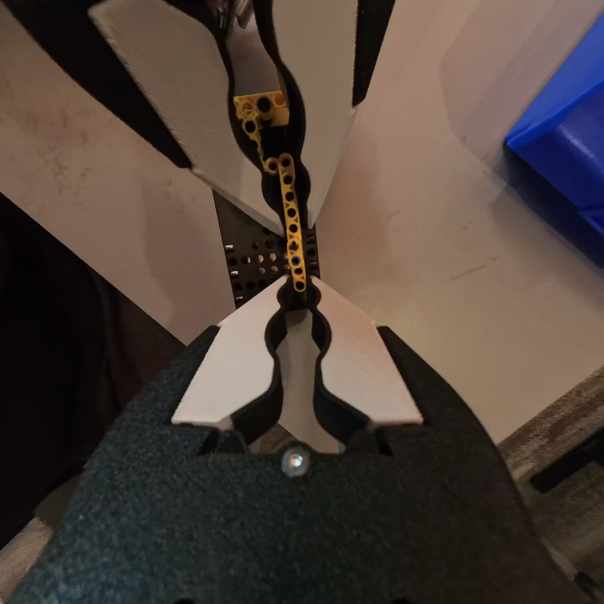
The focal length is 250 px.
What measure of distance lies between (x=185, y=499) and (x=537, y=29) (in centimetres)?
28.0

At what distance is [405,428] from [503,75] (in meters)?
0.222

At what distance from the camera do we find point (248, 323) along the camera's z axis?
3.82 inches

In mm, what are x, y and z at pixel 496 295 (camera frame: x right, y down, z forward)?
(145, -5, 188)

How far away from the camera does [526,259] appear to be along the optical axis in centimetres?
18.3

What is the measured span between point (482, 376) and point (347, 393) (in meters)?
0.189

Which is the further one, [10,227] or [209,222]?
[10,227]

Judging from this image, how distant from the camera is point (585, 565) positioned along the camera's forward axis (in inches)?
47.26

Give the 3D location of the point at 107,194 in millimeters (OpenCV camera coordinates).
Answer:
(-132, -72, 171)

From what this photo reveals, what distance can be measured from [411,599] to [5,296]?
1.023 ft

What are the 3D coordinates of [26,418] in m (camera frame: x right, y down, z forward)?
(-0.239, 0.101, 0.220)

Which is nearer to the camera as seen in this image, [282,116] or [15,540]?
[282,116]

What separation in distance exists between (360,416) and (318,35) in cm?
10.5

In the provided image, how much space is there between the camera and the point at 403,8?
0.494 feet

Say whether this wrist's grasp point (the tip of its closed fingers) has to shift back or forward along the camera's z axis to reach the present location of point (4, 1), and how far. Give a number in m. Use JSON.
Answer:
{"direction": "back", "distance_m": 0.100}

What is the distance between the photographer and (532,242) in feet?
0.591

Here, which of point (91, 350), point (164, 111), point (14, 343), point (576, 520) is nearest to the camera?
point (164, 111)

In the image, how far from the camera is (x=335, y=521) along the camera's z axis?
0.044m

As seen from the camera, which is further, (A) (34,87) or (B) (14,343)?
(B) (14,343)

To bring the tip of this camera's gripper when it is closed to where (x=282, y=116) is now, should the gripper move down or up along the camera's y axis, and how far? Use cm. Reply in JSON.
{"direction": "up", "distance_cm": 8.0}

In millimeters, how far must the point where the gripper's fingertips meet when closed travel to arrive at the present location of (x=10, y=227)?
277

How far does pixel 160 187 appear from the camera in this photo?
0.171 metres

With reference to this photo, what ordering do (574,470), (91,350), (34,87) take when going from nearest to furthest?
(34,87), (91,350), (574,470)

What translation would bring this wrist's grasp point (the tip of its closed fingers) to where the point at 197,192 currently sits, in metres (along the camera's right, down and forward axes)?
(-0.071, -0.060, 0.019)

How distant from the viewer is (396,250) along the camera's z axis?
0.595 ft

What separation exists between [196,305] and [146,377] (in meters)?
0.181

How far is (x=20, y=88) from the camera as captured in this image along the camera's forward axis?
0.157 m
